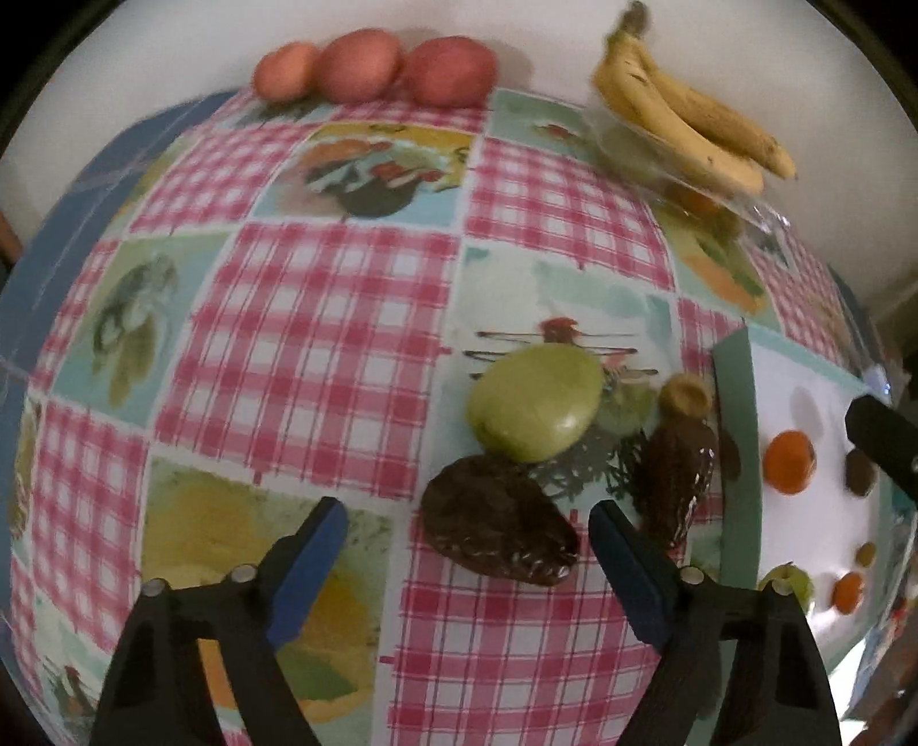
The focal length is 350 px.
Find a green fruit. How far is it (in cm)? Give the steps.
Position in the image: (533, 402)
Endpoints: (511, 458), (556, 343)
Span in the image = √((556 - 511)² + (458 - 343)²) = 123 px
Physical span ≈ 4.1 cm
Distance = focal length · physical span / span in the image = 350 · 4.1 / 123 = 11.7 cm
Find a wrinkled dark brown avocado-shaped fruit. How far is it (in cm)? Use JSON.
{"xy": [486, 516], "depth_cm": 9.6}
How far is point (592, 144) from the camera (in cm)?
22.4
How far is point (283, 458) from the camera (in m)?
0.120
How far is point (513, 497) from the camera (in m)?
0.100
